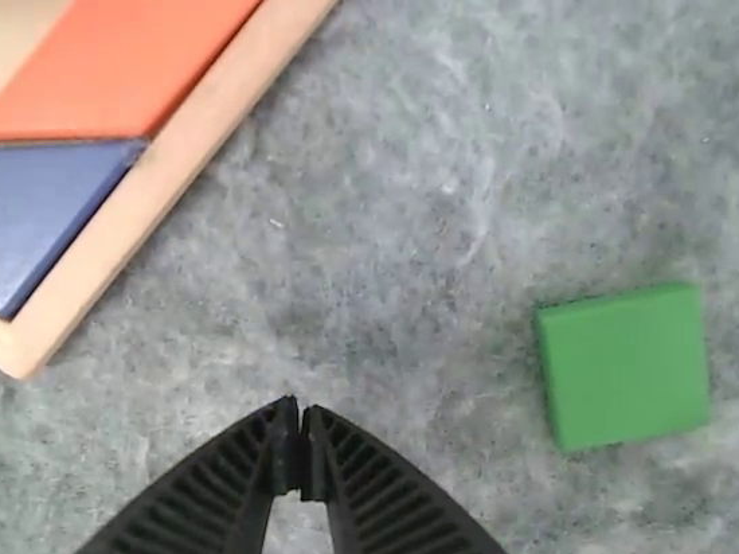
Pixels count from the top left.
How wide is the green square from the gripper's point of view (centimetres)? Number only.
=> 3.7
